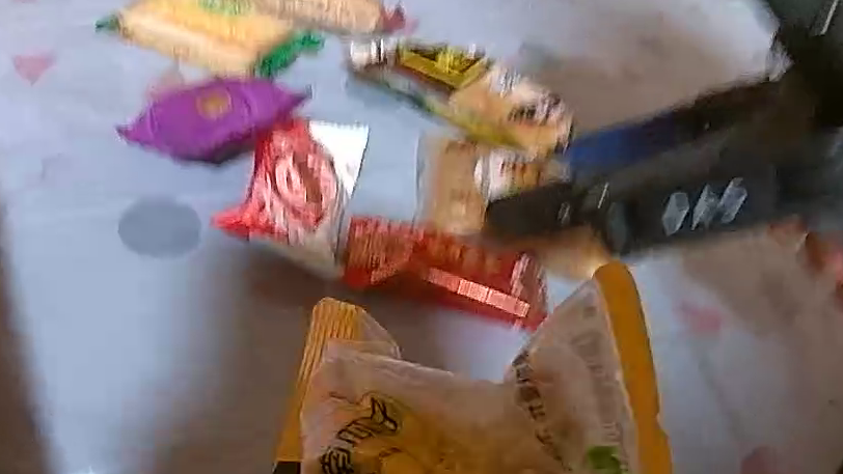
To widen the gap between the purple packet at (215, 118) and the narrow red foil bar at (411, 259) by nudging only the narrow red foil bar, which side of the narrow red foil bar do you touch, right or left, in the camera's view?
A: left
B: right
-> A
With a horizontal ruler's zero at the left edge of the photo, which has the smaller reading, the narrow red foil bar or the purple packet at (215, 118)?
A: the narrow red foil bar
B: the purple packet
-> B
Turn the image a quarter turn counterclockwise. Which of the narrow red foil bar or the purple packet at (215, 118) would then be further right?
A: the purple packet
B: the narrow red foil bar
-> B
